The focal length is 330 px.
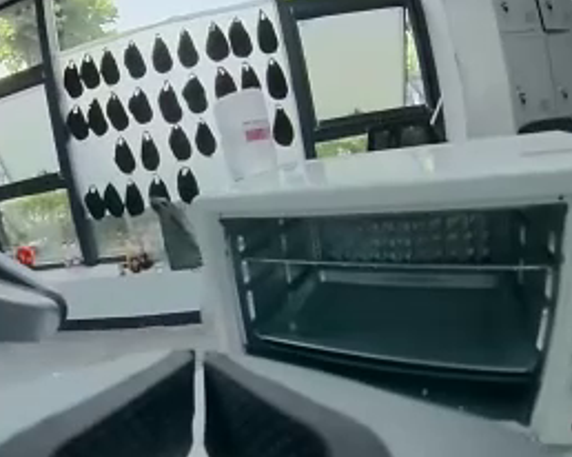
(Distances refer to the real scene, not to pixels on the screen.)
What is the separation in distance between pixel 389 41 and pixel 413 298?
2262mm

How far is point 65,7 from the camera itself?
1783 millimetres

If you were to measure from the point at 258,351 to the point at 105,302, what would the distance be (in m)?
1.984

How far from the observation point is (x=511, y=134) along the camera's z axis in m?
1.585

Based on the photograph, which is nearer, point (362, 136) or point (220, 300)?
point (220, 300)

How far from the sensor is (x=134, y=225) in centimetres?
224.1

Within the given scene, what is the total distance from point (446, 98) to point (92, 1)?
2.565 metres

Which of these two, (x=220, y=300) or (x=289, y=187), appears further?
(x=220, y=300)

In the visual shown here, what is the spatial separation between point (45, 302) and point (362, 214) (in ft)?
0.796

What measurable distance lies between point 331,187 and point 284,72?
2.022m

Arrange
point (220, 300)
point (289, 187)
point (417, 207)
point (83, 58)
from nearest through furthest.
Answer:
point (417, 207), point (289, 187), point (220, 300), point (83, 58)

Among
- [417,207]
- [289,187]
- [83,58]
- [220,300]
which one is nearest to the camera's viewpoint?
[417,207]

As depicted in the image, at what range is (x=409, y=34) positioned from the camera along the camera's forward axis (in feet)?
7.036

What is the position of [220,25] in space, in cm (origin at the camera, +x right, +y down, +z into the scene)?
(-38.8, -135.8, 196.8)

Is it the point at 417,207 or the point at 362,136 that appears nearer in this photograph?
the point at 417,207

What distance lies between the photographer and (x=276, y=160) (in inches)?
68.04

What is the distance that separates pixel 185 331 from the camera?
201.1 centimetres

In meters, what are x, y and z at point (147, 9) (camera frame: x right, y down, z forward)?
(-0.908, -1.533, 1.897)

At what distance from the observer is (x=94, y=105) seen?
199.2 centimetres

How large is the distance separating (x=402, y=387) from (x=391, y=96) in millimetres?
2295

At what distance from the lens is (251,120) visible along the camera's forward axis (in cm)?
158.0

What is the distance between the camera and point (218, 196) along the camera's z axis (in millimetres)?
348

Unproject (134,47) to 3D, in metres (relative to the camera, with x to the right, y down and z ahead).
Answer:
(-1.006, -1.254, 1.934)
